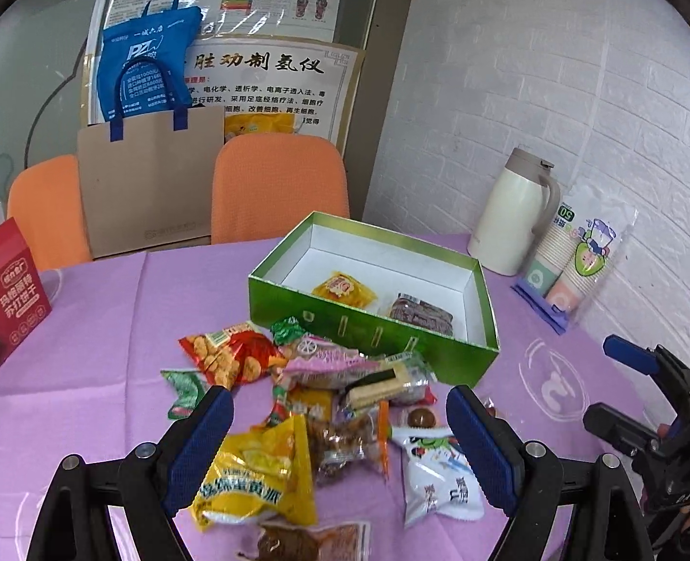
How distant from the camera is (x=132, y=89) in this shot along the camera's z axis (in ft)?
1.780

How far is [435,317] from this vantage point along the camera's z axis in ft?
1.185

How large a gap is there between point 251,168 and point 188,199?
0.211 m

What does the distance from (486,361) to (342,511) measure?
204 millimetres

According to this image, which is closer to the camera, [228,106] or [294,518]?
[294,518]

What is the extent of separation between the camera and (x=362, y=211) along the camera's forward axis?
1253mm

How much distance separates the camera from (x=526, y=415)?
28.1cm

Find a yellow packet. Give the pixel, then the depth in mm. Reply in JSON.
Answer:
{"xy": [256, 479], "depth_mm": 159}

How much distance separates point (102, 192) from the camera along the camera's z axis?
564mm

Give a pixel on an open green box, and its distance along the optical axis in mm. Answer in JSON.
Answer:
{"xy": [387, 344], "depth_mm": 301}

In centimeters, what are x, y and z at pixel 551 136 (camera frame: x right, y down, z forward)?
(43.8, -31.7, 47.3)

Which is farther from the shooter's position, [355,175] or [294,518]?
[355,175]

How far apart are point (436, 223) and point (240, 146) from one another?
0.585m

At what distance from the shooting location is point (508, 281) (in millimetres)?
546

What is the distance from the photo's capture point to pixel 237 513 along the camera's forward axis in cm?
14.3

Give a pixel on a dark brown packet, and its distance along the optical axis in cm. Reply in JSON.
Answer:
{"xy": [424, 312], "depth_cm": 36.2}

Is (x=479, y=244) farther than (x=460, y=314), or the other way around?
(x=479, y=244)

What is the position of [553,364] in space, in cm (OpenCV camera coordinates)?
(31.2, 11.9, 35.6)

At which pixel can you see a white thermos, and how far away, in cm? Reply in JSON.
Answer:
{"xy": [513, 218], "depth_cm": 50.4}

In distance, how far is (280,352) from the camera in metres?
0.278

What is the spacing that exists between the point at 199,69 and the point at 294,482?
3.461ft

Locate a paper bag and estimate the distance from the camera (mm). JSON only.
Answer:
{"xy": [150, 184], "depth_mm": 632}
